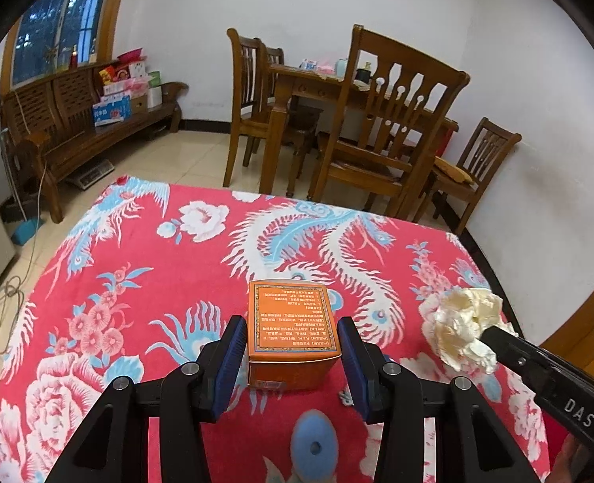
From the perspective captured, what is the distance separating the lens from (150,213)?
0.25 meters

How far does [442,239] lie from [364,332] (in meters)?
0.26

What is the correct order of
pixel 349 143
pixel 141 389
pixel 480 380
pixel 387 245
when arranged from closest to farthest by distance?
pixel 141 389 < pixel 480 380 < pixel 387 245 < pixel 349 143

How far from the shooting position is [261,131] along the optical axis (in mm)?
1160

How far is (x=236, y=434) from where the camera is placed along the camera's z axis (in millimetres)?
110

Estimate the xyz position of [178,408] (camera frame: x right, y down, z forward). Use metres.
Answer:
(-0.034, 0.046, 0.051)

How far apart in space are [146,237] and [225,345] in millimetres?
187

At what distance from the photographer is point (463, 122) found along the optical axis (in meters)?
1.54

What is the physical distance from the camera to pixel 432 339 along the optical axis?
0.20 m

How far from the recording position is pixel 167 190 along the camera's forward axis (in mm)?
288

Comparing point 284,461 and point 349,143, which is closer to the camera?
point 284,461

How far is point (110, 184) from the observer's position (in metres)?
0.27

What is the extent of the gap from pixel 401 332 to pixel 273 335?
0.14 metres

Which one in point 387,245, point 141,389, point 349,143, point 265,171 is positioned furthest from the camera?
point 265,171

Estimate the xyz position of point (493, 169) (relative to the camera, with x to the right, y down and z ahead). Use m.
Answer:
(1.183, -0.462, 1.076)

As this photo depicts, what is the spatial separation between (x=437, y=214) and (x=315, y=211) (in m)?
1.75

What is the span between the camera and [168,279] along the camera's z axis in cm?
18.8

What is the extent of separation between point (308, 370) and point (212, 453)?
0.270 feet

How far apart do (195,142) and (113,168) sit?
2.645ft

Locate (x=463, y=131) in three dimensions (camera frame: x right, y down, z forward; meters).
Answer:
(1.327, -0.913, 1.480)

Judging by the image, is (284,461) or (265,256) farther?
(265,256)

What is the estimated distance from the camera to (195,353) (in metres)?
0.15

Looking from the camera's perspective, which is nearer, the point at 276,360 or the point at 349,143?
the point at 276,360
